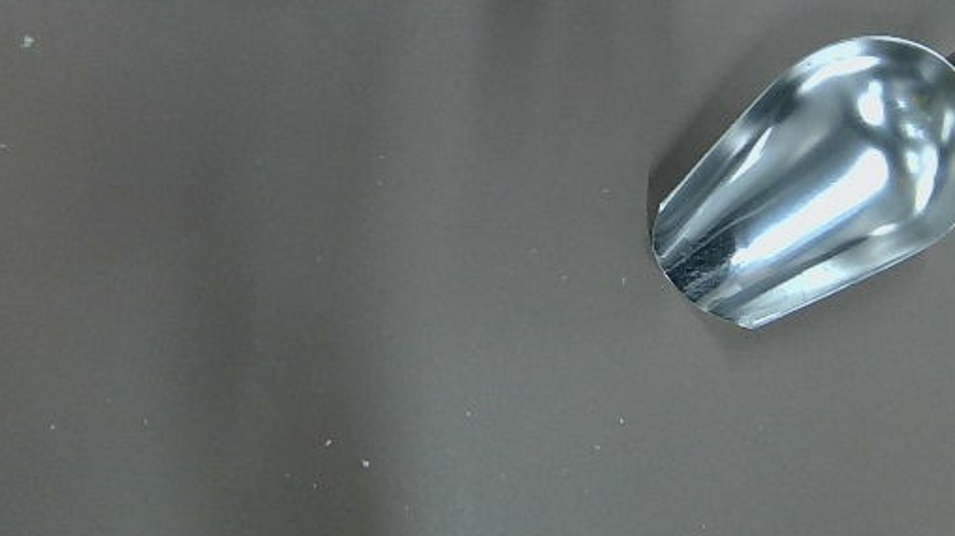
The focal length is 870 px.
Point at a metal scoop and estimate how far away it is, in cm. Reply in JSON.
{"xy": [858, 158], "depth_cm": 38.2}
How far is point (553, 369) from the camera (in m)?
0.397
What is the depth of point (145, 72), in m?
0.398
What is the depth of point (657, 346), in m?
0.400
